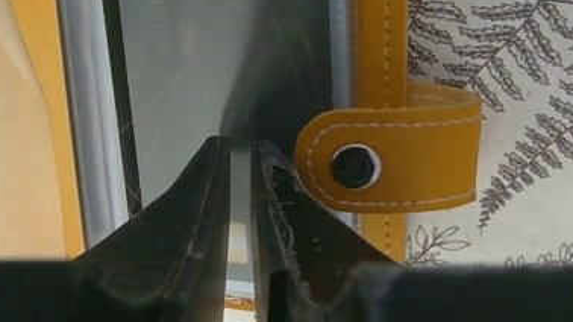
Q: The arm must reach the dark card at (202, 44), starting from the snap strap at (390, 149); which direction across the image is that, left or right?
A: left
Q: Pulling a blind down over this picture from the top, which disappears first: the dark card at (202, 44) or the snap strap at (390, 149)?
A: the dark card
Q: To decrease the gap between the dark card at (202, 44) and the snap strap at (390, 149) by moving only the dark card at (202, 44), do I sweep it right or left in the image?
A: right
Q: Treated as a south-up map, would the snap strap at (390, 149) lie to the north of the dark card at (202, 44)?
A: yes
